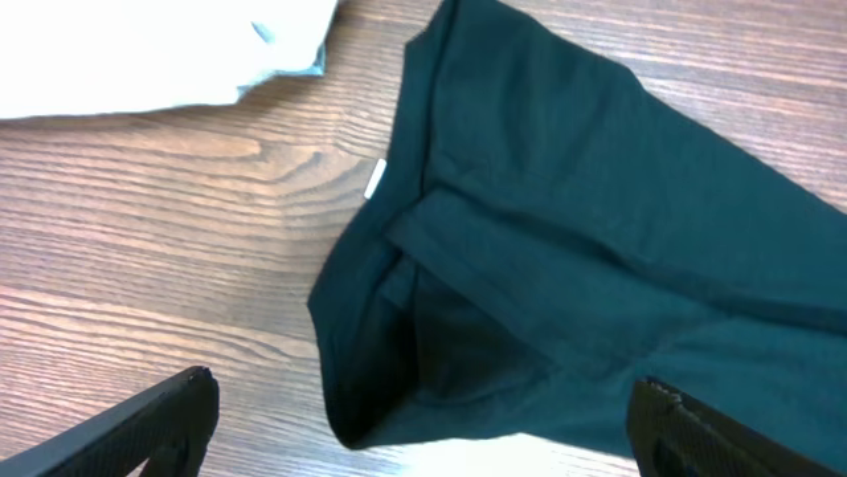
Q1. Splitting the image down the middle and listing items per half, on which half's list, right or left, does the black garment at pixel (577, 252) not appear?
A1. left

Q2. If the black garment at pixel (577, 252) were pushed directly toward the centre of the photo, which way would it move in the image, right or left?
A2. left

